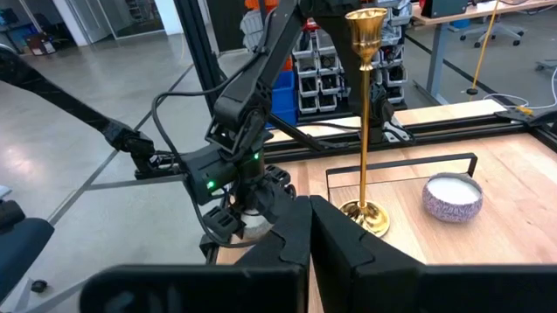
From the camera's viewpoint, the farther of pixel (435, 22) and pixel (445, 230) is pixel (435, 22).
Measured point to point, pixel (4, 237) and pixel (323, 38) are 211 cm apart.
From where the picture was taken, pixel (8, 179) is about 258 cm away.
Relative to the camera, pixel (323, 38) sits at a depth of 211 cm.
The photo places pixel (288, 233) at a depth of 7 cm.
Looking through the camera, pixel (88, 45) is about 604 cm away.
